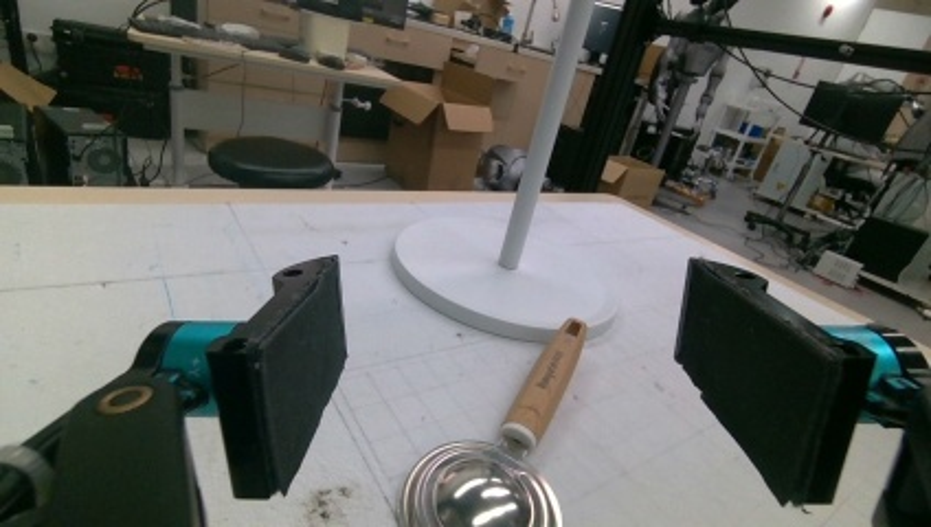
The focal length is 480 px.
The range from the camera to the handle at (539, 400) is 26.7 cm.
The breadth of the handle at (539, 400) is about 2.2 cm.
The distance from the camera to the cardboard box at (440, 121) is 231.9 cm.
